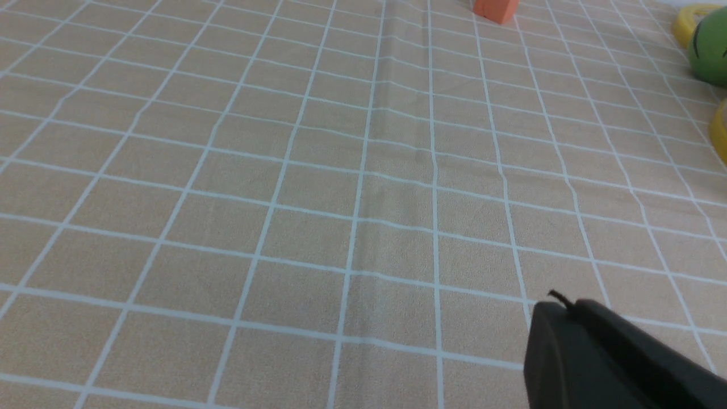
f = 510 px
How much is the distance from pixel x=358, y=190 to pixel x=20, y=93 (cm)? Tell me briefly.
It's about 22.1 centimeters.

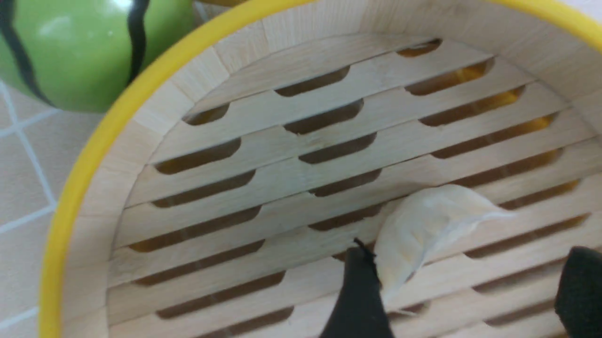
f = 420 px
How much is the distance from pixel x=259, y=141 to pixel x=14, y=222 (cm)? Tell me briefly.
It's about 12.4 centimeters.

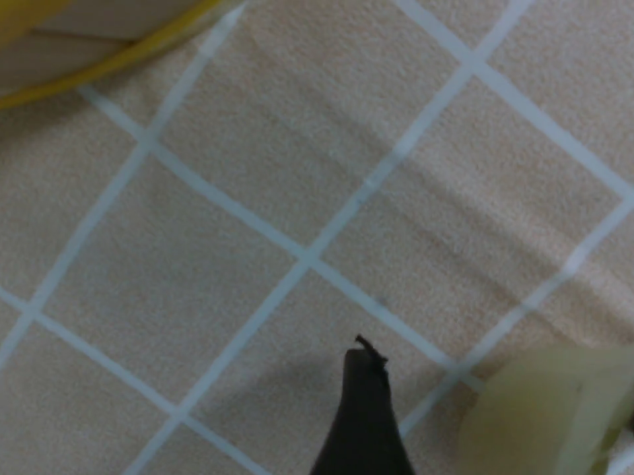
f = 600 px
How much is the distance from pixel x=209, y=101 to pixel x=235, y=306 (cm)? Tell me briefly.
It's about 4.3 centimeters.

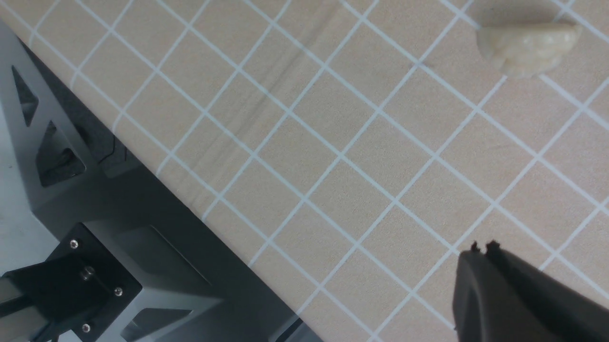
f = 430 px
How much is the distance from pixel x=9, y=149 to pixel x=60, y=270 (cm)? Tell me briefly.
It's about 18.9 centimeters.

